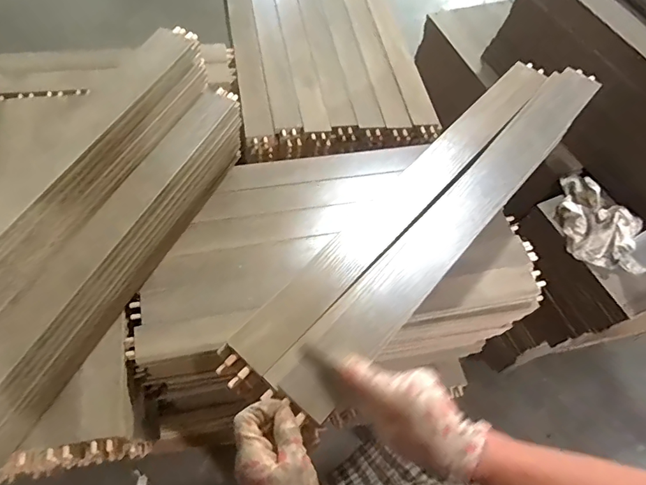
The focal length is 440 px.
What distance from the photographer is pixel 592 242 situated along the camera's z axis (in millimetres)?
906

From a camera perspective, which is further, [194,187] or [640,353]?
[640,353]

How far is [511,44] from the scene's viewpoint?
3.541 ft

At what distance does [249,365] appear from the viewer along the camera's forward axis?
46.4 cm

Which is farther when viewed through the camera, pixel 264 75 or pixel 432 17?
pixel 432 17

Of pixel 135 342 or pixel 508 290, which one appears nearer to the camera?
pixel 135 342

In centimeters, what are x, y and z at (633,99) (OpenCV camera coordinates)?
(56.1, -26.0, 89.1)

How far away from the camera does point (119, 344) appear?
61.4cm

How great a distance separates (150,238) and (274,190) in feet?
0.829

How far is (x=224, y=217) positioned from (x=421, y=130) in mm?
434

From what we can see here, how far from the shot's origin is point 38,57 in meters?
0.868

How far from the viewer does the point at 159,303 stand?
2.138 ft

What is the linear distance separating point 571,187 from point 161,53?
84.3cm

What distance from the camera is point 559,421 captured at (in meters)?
1.284

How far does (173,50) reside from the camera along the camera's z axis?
555 millimetres

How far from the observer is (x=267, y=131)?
0.853 m

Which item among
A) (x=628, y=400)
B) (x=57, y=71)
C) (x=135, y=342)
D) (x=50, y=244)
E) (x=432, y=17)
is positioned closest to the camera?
(x=50, y=244)

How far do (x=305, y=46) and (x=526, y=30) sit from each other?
1.583 ft

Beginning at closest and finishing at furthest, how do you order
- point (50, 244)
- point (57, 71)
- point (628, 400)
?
1. point (50, 244)
2. point (57, 71)
3. point (628, 400)

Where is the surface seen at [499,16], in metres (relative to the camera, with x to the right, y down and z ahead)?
(0.440, -0.577, 1.203)

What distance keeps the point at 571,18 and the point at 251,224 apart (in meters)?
0.751

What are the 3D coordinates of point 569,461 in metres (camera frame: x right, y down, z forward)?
(0.198, 0.180, 0.384)

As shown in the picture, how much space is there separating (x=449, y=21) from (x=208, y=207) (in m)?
0.873
